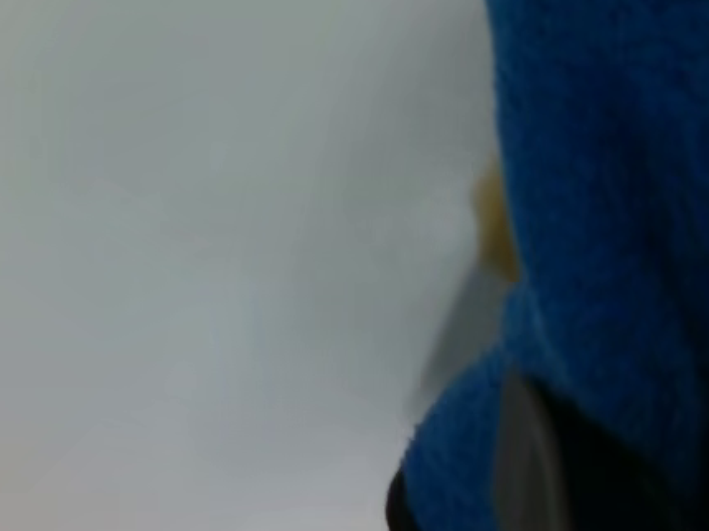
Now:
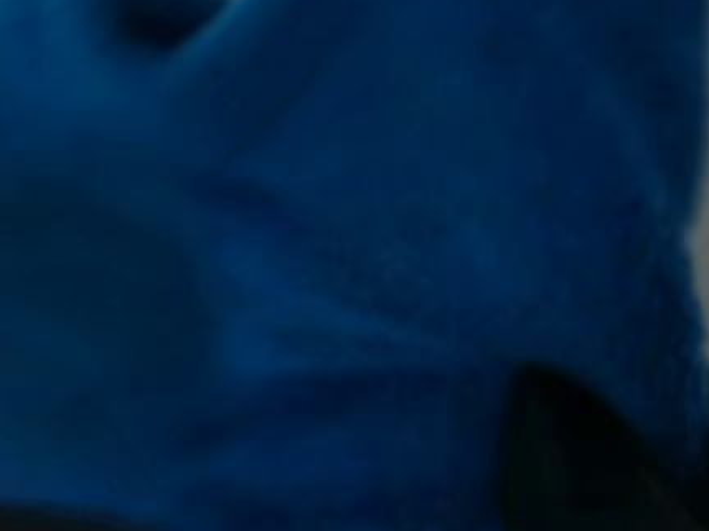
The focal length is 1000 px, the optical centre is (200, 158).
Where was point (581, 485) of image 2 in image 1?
on the gripper
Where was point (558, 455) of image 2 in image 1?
on the gripper
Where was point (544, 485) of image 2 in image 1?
on the gripper
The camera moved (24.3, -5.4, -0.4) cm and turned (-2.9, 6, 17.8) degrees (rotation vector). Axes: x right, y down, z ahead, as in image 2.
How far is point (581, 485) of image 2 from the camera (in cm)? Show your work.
Same point in image 1: it moves with the camera, so can't triangulate
Depth ≈ 9.5 cm
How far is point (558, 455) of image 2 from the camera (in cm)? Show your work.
Same point in image 1: it moves with the camera, so can't triangulate
Depth ≈ 10.1 cm
